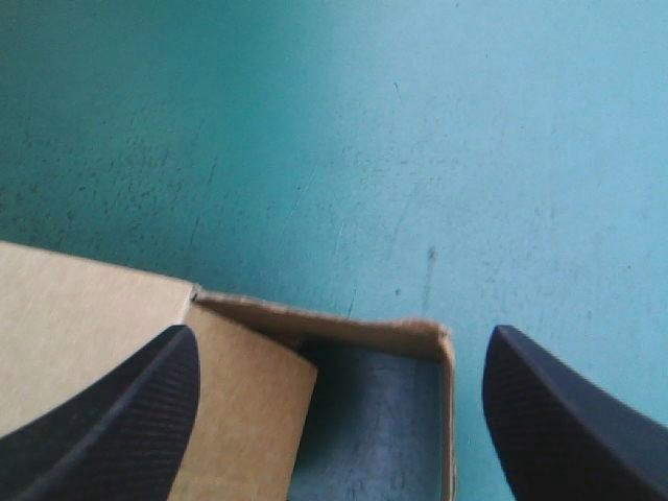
how far past the point at (x=537, y=384) is the point at (x=411, y=272), depth-wise
A) 0.290 metres
B) 0.539 metres
Answer:
A) 0.290 metres
how far past the point at (x=663, y=423) is the point at (x=230, y=145), depth-wise
A) 0.174 metres
B) 0.114 metres
Answer:
B) 0.114 metres
how far is it the point at (x=663, y=423) to the point at (x=170, y=203)
A) 0.390 metres
B) 0.846 metres
Answer:
A) 0.390 metres
How far is the point at (x=537, y=384) away from the point at (x=514, y=174)?
A) 0.321 metres
B) 0.603 metres
Answer:
A) 0.321 metres
What depth would a depth sensor at the camera report for the point at (x=429, y=312)?
A) 0.183 metres
B) 0.373 metres
Answer:
B) 0.373 metres
How far is the point at (x=170, y=203) from where the picture was taken?
A) 0.232 metres
B) 0.822 metres
C) 0.436 metres
Answer:
C) 0.436 metres
please estimate depth for the point at (x=514, y=174)
A) 0.391 metres
B) 0.635 metres
Answer:
A) 0.391 metres
How much is the distance from the point at (x=411, y=272) to the point at (x=230, y=145)?
A) 0.309 metres
B) 0.189 metres
C) 0.503 metres
D) 0.116 metres
Answer:
B) 0.189 metres
